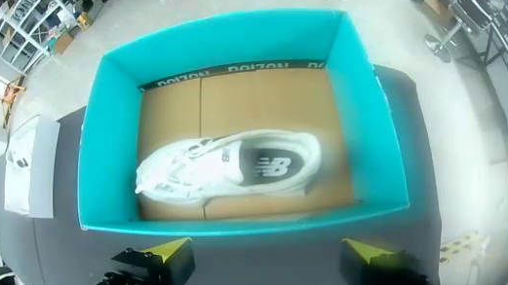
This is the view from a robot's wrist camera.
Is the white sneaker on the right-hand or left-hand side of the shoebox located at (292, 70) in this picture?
left
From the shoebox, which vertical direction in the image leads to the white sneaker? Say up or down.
down
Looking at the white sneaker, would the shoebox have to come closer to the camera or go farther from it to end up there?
closer
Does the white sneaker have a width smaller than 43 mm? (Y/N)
N
